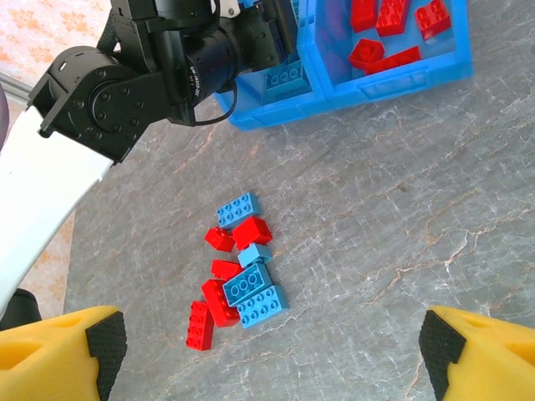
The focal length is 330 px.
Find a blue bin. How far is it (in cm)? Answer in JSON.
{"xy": [326, 83], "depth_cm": 38.2}
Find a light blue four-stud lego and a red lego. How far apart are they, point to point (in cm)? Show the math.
Light blue four-stud lego: pixel (232, 213), depth ~ 47.9 cm
Red lego: pixel (201, 321), depth ~ 45.7 cm
Difference across the image ~ 15.6 cm
Depth difference = 47.9 - 45.7 = 2.2 cm
Total distance = sqrt(difference across the image**2 + depth difference**2) = sqrt(15.6**2 + 2.2**2) = 15.8 cm
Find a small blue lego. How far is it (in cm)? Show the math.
Pixel: (268, 302)
Opposite edges: (256, 295), (267, 317)
Size in pixels = sqrt((267 - 256)**2 + (317 - 295)**2) = 25 px
Real size ~ 3.1 cm
Distance = focal length * real size / size in pixels = 330 * 3.1 / 25 = 40.9 cm
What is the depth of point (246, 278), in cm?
43.7
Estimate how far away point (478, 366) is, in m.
0.069
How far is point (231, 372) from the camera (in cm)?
43.4
